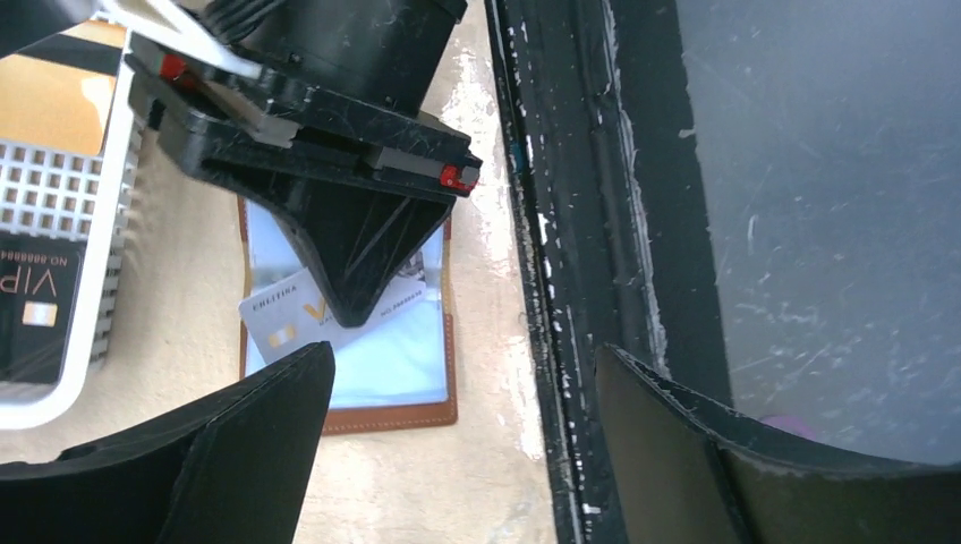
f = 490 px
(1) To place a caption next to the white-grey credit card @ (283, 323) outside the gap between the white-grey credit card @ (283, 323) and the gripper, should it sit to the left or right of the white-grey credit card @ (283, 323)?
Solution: left
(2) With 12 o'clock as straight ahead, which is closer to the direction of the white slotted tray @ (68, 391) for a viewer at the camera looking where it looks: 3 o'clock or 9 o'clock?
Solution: 9 o'clock
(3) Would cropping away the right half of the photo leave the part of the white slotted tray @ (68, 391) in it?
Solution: yes
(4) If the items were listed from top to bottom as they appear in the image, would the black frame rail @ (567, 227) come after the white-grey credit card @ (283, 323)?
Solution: no
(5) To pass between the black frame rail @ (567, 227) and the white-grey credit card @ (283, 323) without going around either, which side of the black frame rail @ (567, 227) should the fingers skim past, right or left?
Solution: left
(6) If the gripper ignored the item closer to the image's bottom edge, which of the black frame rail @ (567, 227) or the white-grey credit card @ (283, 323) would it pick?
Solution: the black frame rail
